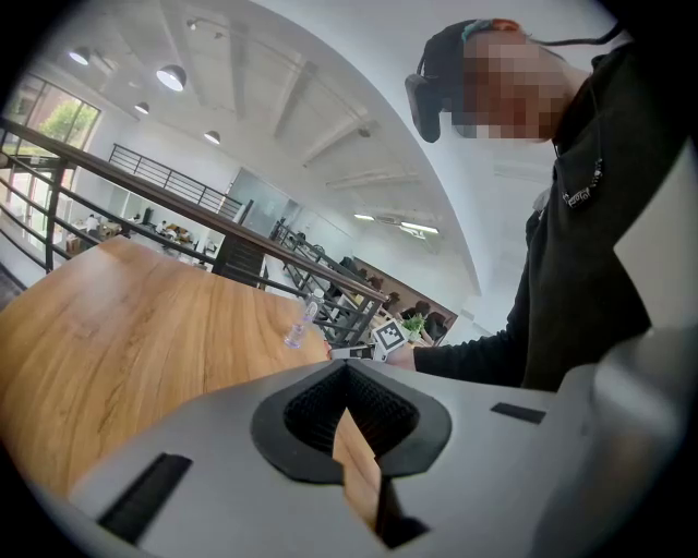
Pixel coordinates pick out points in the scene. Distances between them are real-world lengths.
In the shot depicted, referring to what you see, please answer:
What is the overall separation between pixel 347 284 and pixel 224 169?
6.119 metres

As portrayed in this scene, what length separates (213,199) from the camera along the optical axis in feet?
14.083

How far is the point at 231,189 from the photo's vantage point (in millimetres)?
4767

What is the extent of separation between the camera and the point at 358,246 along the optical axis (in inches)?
272.84

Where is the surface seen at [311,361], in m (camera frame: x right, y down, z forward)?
(-0.118, 0.284, 0.521)

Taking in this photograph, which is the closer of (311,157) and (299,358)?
(299,358)

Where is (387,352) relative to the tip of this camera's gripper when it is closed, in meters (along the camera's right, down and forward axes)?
(0.083, 0.109, 0.225)

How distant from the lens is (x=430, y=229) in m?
3.405

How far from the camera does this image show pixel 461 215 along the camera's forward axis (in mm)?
1419

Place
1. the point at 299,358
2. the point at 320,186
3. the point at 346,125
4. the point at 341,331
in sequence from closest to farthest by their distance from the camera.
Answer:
the point at 299,358 → the point at 341,331 → the point at 346,125 → the point at 320,186

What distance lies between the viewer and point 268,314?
24.93 inches

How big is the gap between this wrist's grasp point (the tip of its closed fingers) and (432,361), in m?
0.311

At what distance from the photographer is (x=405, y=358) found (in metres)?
0.332

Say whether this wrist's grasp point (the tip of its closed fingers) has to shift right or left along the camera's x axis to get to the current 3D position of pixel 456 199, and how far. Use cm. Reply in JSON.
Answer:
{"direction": "right", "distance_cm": 102.3}

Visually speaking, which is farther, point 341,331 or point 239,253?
point 239,253

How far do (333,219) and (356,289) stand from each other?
607.3cm

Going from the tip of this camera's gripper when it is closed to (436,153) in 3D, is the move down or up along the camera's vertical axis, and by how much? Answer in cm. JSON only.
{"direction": "up", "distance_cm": 100.9}

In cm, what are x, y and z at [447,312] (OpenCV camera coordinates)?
(255.9, 85.7, 372.4)

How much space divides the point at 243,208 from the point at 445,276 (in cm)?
610.8

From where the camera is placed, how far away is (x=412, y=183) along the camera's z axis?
3174 mm

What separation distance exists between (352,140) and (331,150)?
1.012m

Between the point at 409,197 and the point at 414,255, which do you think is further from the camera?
the point at 414,255

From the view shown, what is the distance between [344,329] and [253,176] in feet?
21.541

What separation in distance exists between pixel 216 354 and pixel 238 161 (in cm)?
652.9

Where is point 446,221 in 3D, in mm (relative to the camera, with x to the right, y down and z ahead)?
(1086, -612, 1568)

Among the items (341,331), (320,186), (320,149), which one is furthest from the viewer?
(320,186)

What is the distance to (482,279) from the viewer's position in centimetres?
257.8
